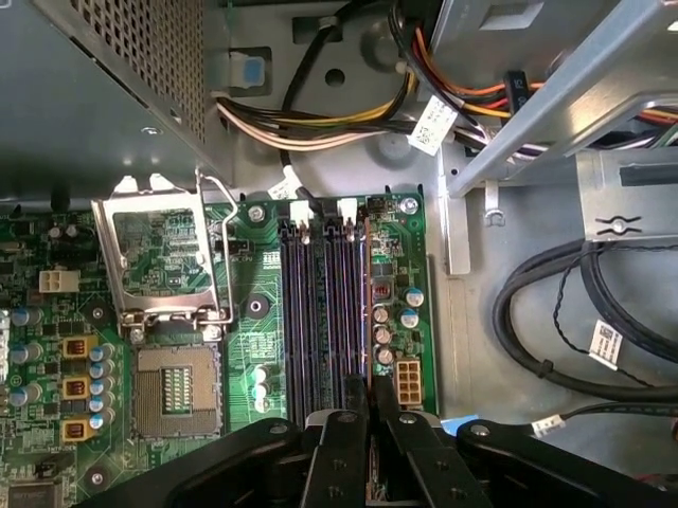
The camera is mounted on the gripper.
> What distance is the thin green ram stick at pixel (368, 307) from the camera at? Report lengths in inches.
The depth is 7.2 inches.
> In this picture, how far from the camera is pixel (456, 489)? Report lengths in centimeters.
7.8 centimeters from the camera.
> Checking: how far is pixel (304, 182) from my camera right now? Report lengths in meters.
That's 0.210 meters.
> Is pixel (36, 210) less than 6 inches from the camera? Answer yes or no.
no
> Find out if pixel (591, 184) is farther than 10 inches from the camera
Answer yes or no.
no
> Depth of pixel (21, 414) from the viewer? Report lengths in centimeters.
19.3 centimeters from the camera.
